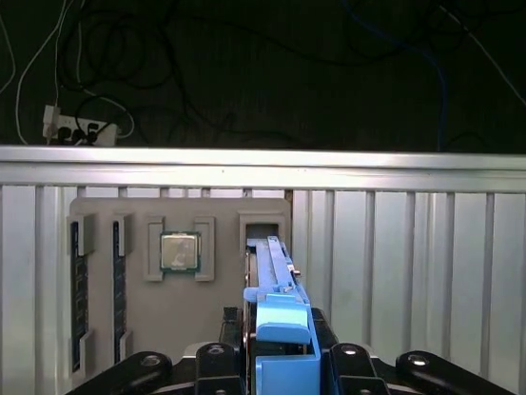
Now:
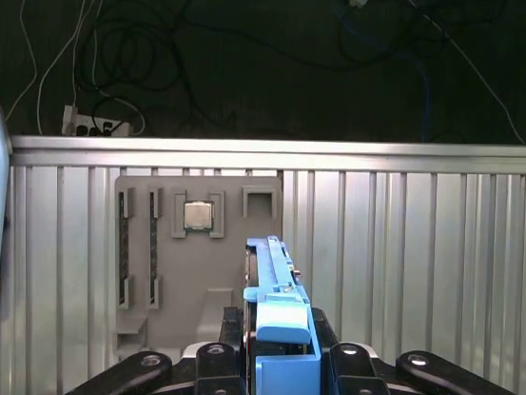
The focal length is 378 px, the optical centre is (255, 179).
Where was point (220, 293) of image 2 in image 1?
hidden
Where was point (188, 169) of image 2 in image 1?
[168, 189]
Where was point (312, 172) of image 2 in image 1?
[330, 193]
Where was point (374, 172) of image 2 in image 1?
[412, 192]
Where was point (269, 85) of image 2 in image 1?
[271, 83]
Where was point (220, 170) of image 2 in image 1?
[209, 190]
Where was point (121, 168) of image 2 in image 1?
[78, 188]
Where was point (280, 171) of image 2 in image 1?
[289, 191]
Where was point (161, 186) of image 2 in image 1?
[131, 211]
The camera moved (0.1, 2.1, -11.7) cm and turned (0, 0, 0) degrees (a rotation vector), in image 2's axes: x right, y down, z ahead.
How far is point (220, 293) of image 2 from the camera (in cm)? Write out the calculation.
Same point in image 1: hidden, so can't triangulate
Depth ≈ 46.7 cm
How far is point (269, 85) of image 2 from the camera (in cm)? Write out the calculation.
Same point in image 1: (271, 83)
Lens distortion: small
With the camera's turn undone = (271, 83) rotated by (0, 0, 0) degrees = (271, 83)
Parallax in x = 271 - 269 = 2 px, too small to triangulate
Depth ≈ 130.3 cm
